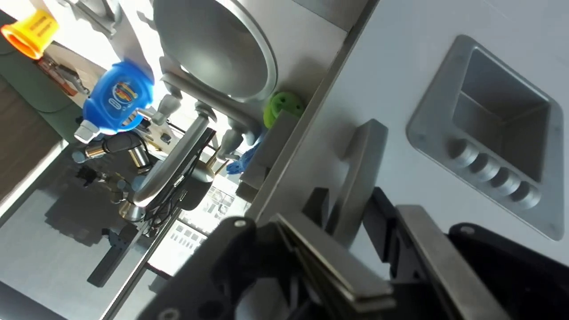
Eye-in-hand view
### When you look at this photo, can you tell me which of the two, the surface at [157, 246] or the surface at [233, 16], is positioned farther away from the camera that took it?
The surface at [157, 246]

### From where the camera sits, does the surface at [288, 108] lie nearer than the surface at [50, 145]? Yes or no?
Yes

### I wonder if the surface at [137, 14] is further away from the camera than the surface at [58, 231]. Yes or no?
No

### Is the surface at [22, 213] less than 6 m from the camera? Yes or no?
Yes

